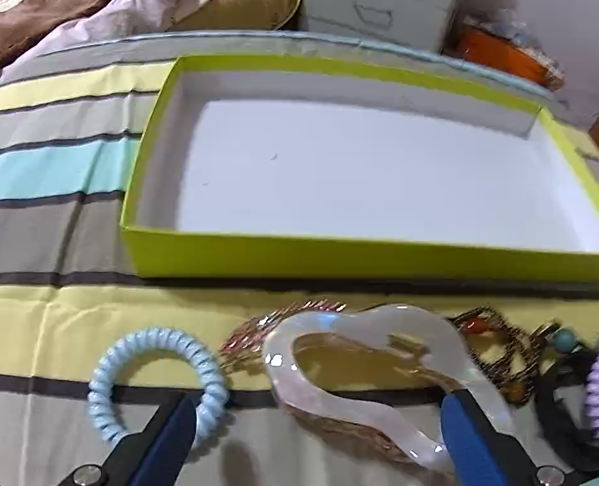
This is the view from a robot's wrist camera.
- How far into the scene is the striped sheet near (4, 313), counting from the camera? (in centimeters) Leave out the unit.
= 14.5
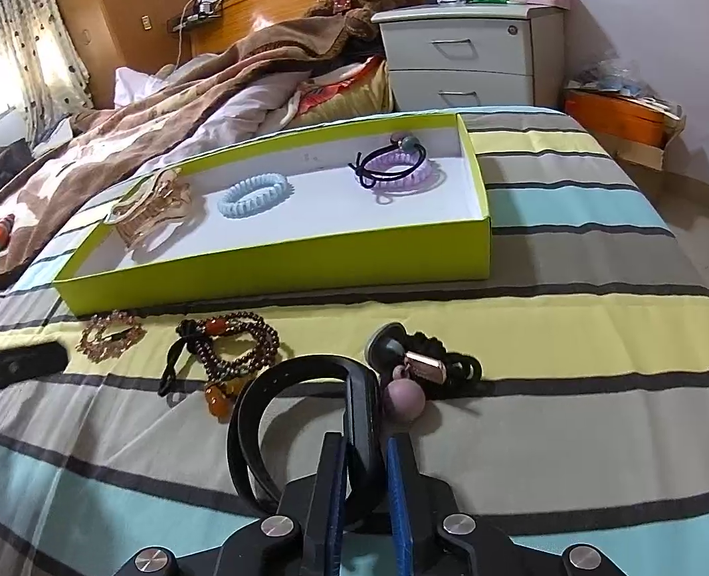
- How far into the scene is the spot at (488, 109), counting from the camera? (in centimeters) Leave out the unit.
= 37.2
